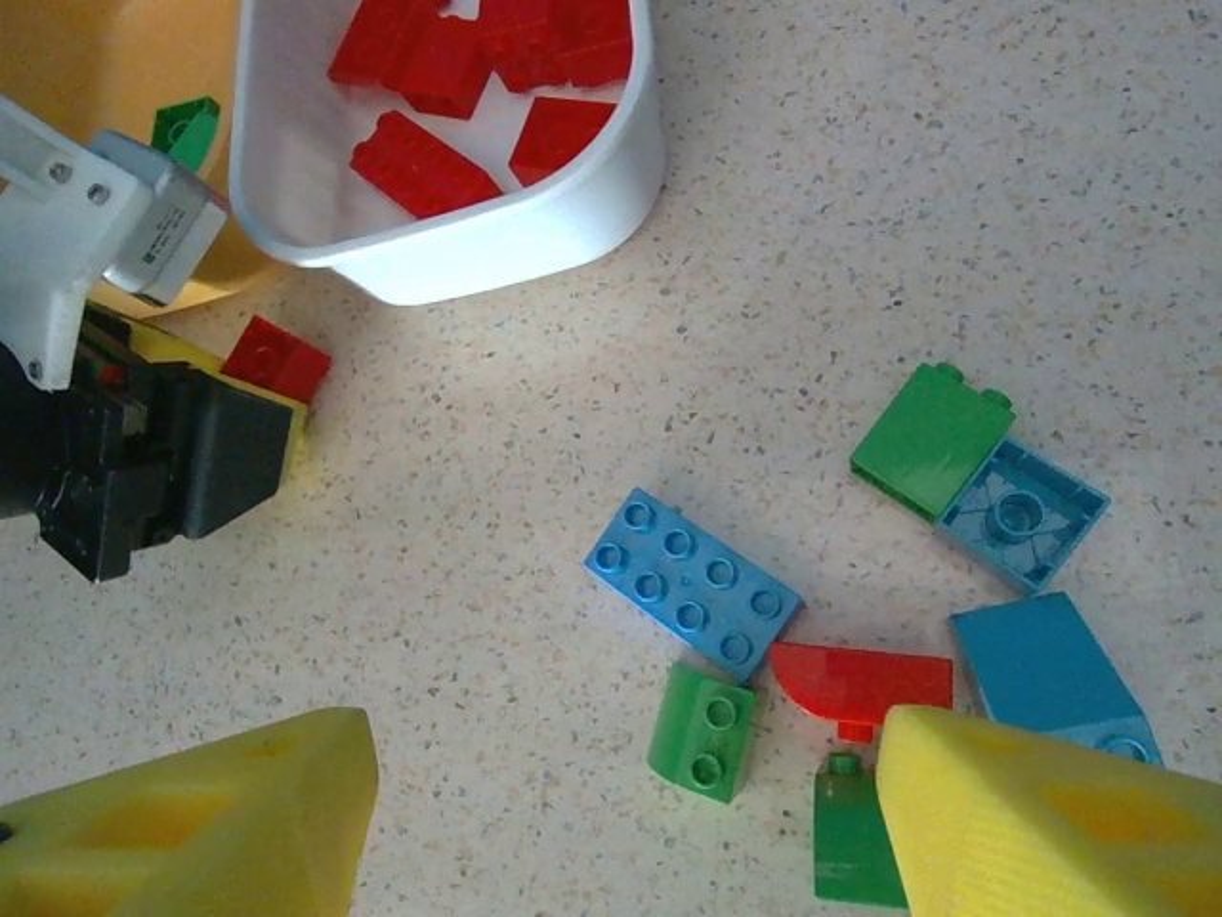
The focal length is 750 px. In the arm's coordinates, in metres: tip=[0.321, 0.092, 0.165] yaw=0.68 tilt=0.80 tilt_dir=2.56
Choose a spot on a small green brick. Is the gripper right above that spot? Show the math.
Small green brick: pixel (701, 730)
Where the gripper would land: (769, 713)
Gap right in the image ≈ -0.017 m
Gap up in the image ≈ -0.004 m
Image right, in the arm's axes = (cos(yaw), sin(yaw)) = (cos(0.68), sin(0.68)) = (0.778, 0.629)
Image up, in the arm's axes = (-sin(yaw), cos(yaw)) = (-0.629, 0.778)
Move = gap right * image right + gap up * image up = -0.017 * (0.778, 0.629) + (-0.004) * (-0.629, 0.778) = (-0.011, -0.014) m
Target = tip + move = (0.321, 0.092) + (-0.011, -0.014) = (0.310, 0.078) m
Distance to move = sqrt((-0.011)^2 + (-0.014)^2) = 0.018 m
Lined up (within 0.02 m)? 0.018 < 0.02, so yes
